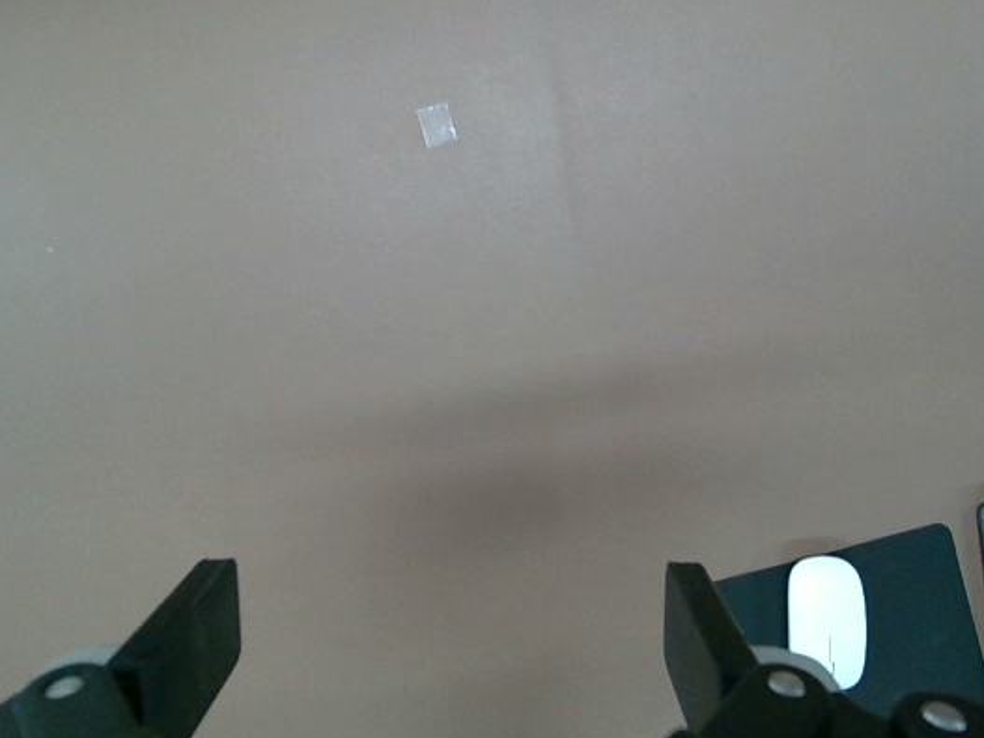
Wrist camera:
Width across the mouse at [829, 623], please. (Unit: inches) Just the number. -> 2.3
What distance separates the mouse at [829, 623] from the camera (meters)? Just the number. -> 0.565
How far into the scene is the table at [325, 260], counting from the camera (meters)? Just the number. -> 0.568
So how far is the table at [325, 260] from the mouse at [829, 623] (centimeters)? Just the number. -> 48.8
